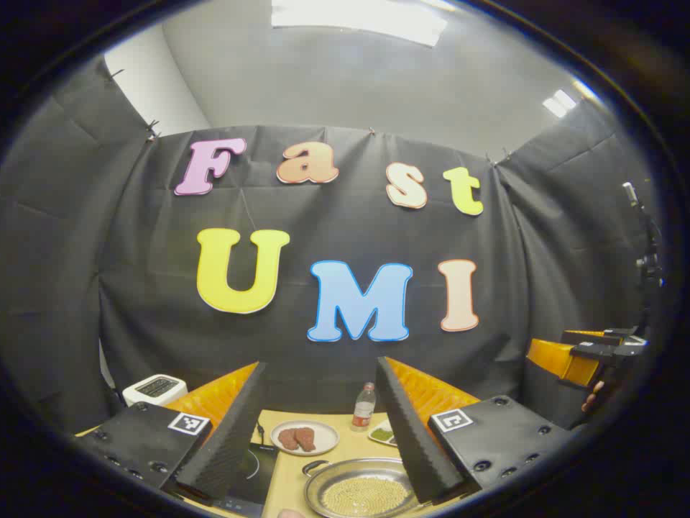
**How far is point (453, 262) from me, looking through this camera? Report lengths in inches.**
32.7

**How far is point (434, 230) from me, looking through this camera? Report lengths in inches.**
34.0

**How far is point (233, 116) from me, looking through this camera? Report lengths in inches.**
78.6

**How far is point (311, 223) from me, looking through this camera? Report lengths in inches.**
32.0

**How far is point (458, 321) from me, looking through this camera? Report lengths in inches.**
31.2

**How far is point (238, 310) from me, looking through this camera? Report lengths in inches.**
27.9

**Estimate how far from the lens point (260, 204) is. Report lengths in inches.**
31.8

